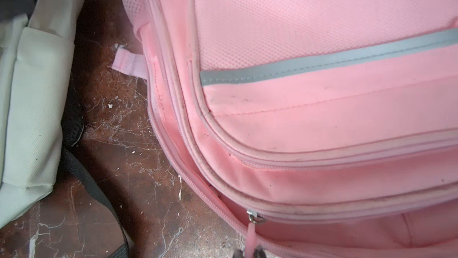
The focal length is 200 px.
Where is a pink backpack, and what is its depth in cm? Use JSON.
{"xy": [339, 92], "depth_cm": 11.8}
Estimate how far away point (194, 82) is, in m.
0.126
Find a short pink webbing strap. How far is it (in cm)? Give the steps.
Pixel: (129, 63)
Edge pixels: (128, 74), (135, 54)
Size in the image = √((135 - 128)² + (74 - 54)²) = 21 px
Physical size ≈ 2.4 cm
Depth = focal length · physical size / size in the image = 200 · 2.4 / 21 = 22.9 cm
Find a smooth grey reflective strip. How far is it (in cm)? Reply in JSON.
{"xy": [437, 38], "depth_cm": 11.4}
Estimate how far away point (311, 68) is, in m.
0.119
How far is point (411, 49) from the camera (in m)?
0.116
